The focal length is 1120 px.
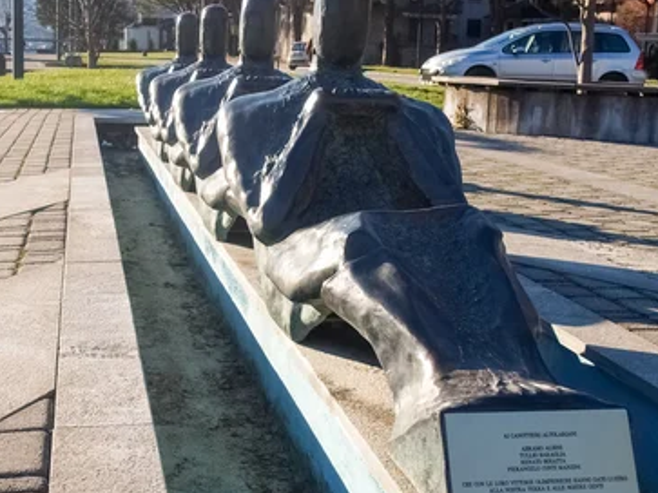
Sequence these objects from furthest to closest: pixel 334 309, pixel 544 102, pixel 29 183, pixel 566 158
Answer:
pixel 544 102, pixel 566 158, pixel 29 183, pixel 334 309

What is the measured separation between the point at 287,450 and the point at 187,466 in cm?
40

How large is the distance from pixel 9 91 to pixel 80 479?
19.5 m

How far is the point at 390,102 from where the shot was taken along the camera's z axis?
4.50 meters

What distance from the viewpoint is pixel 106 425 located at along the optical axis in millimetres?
3633

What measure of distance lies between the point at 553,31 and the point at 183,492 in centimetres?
1843

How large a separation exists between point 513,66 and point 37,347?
17.2m

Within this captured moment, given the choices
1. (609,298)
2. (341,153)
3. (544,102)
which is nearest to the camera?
(341,153)

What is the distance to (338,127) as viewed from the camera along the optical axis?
445 centimetres

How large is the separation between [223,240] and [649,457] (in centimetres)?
266

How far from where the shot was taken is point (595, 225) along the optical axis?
27.7 feet

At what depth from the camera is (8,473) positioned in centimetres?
340

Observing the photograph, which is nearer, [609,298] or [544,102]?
[609,298]

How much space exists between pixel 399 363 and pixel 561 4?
113 ft

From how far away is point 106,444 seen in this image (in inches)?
137

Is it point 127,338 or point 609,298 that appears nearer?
point 127,338

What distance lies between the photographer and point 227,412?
4.61 metres

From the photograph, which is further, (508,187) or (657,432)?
(508,187)

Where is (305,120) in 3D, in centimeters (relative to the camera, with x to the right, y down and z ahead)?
(-9, -49, 440)

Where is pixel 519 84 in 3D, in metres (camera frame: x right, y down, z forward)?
(2.59, -2.21, 15.58)

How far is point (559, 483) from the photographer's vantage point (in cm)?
282

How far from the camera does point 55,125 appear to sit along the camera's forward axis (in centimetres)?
1535

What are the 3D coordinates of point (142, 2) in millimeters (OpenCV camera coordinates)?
(-10392, -13568, 62309)
